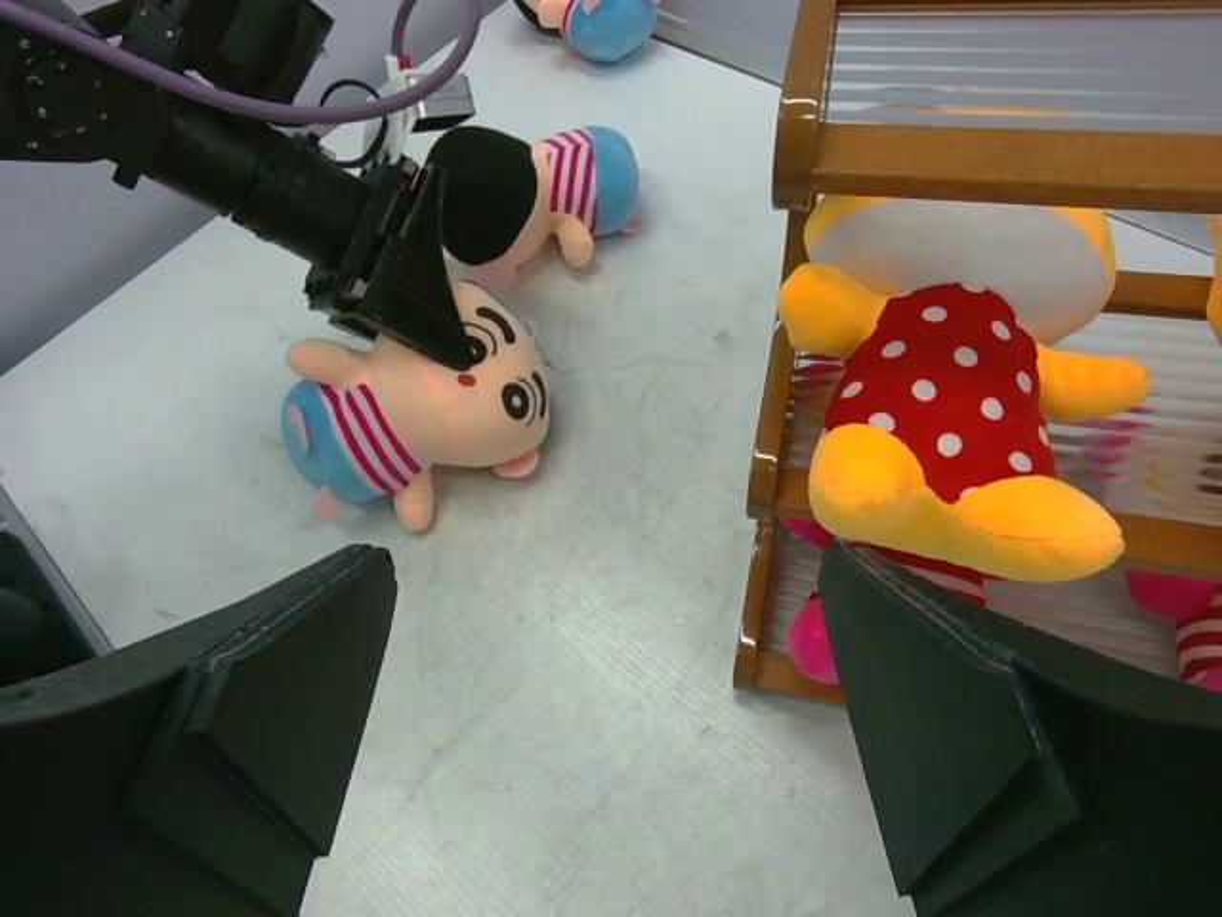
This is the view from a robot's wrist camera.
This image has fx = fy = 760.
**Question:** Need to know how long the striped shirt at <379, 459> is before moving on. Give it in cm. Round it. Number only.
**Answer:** 8

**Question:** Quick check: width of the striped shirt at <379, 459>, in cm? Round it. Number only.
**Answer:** 3

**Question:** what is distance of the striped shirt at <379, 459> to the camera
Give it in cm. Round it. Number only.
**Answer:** 46

